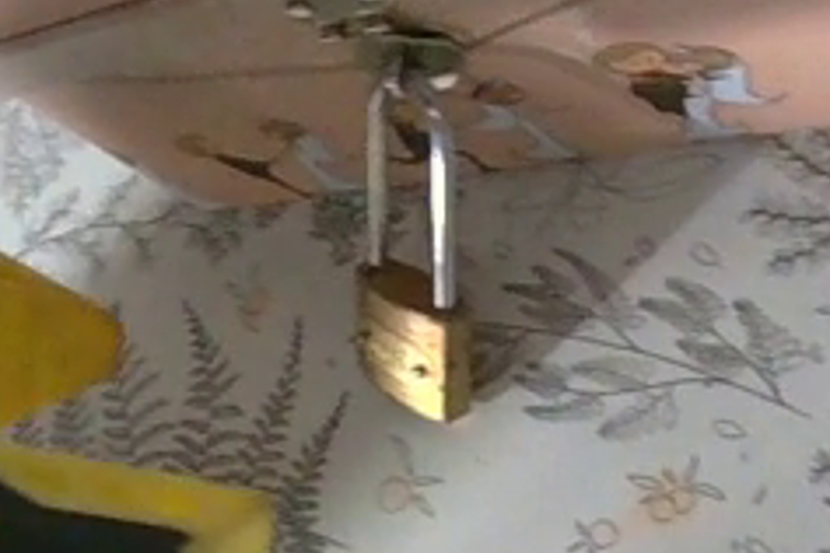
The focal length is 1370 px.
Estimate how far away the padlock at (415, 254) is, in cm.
28.2
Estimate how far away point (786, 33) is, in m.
0.225
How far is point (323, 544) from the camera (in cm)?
30.7
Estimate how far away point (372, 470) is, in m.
0.304
